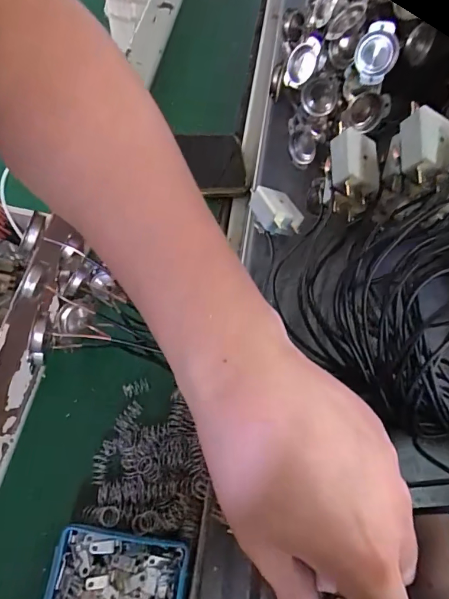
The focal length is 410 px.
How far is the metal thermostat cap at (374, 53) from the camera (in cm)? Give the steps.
Edges: (392, 22), (361, 83)
Real size ≈ 5.2 cm
Apparent size = √((392 − 361)² + (83 − 22)²) = 68 px
Depth = focal length × real size / apparent size = 410 × 5.2 / 68 = 31.4 cm
